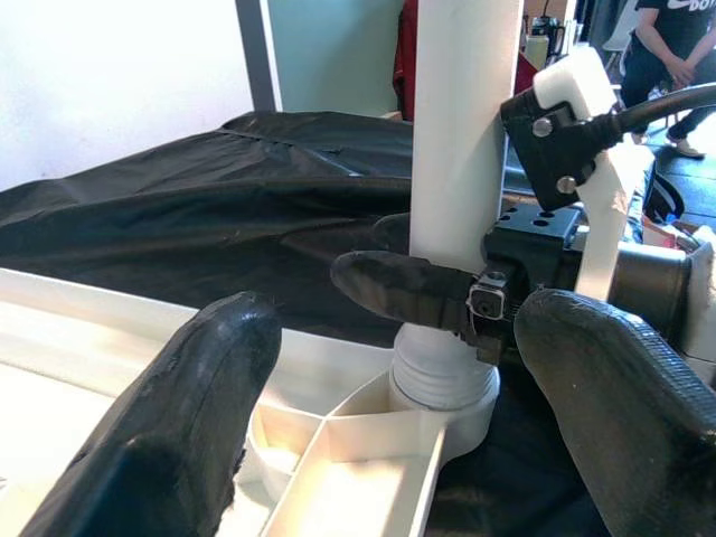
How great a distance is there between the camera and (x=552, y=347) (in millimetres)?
89

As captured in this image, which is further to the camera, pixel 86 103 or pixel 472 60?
pixel 86 103

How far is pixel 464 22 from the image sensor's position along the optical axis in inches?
5.87

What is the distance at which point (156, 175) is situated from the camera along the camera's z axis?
55.2 cm

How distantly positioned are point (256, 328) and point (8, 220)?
404 mm

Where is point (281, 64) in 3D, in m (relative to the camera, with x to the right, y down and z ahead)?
(-0.154, -0.382, 0.844)

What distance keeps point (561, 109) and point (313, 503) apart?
172 mm

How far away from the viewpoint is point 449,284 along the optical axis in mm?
170

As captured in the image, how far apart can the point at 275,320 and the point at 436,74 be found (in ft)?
0.362

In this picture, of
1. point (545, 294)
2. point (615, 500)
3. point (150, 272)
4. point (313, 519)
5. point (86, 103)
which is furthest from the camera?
point (86, 103)

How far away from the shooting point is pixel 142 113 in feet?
2.204

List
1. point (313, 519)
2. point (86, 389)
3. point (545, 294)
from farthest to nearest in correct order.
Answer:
point (86, 389), point (313, 519), point (545, 294)

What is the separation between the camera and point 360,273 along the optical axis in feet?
0.602

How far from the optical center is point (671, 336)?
156 millimetres

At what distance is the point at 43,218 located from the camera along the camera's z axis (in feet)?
1.221

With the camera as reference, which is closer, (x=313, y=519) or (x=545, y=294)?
(x=545, y=294)

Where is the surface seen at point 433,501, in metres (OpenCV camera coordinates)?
(0.029, 0.098, 0.195)

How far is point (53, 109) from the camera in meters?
0.557

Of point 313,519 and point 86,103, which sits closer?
point 313,519

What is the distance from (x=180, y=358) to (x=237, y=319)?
0.051ft

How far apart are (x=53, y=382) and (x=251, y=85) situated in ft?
2.296

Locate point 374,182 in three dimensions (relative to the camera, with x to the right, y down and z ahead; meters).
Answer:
(0.009, -0.082, 0.429)

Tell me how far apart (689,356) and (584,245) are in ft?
0.159
